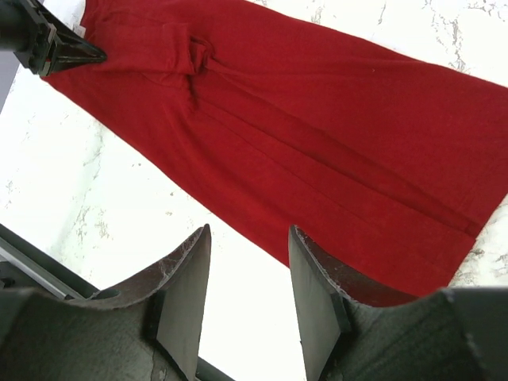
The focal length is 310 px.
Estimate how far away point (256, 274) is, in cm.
35.4
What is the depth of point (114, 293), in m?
0.074
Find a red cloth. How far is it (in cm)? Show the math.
Pixel: (286, 121)
Edge pixels: (244, 235), (314, 25)
Size in pixels = sqrt((314 - 244)^2 + (235 - 25)^2) = 221 px
Physical size: about 25.9 cm
Distance = focal length * physical size / size in pixels = 310 * 25.9 / 221 = 36.3 cm
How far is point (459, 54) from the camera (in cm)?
31.1
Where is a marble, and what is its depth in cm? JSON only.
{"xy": [82, 196], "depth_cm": 46.3}
